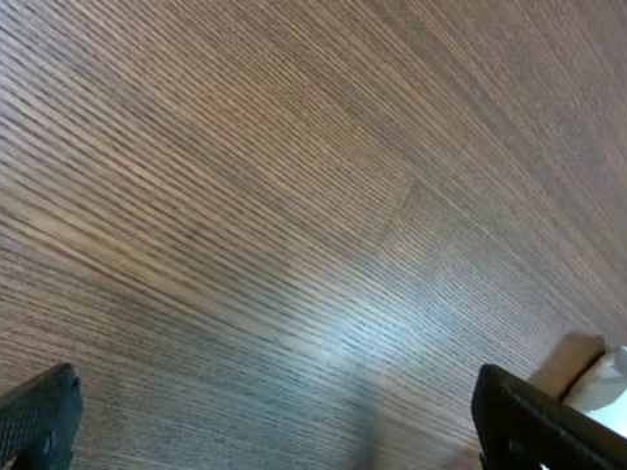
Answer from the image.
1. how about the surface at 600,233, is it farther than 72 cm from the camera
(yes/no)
no
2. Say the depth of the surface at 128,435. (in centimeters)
I'd say 14.0 cm.
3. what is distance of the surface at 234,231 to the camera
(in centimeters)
Its depth is about 15.4 cm.
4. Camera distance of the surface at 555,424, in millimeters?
About 71 mm from the camera.
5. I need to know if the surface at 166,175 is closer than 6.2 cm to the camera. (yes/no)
no
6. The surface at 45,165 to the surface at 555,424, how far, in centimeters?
Just about 13.7 cm.
